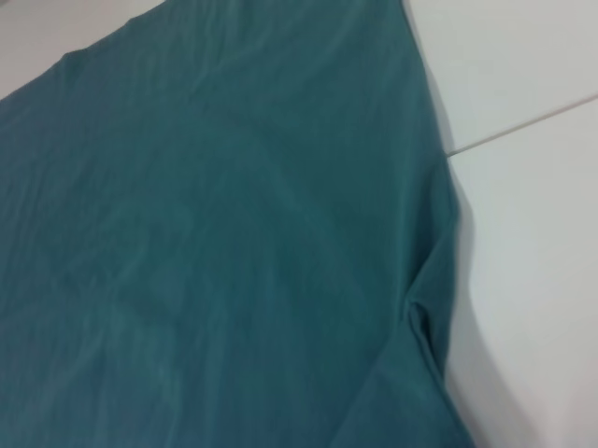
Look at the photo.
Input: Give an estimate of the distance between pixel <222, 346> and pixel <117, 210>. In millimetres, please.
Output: 172 millimetres
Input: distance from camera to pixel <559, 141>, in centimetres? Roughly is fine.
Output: 28 centimetres
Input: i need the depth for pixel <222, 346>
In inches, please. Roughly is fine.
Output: 12 inches
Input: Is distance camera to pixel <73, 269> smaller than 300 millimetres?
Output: no
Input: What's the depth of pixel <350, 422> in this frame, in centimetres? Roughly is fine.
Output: 25 centimetres
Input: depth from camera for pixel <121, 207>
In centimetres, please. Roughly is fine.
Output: 43 centimetres
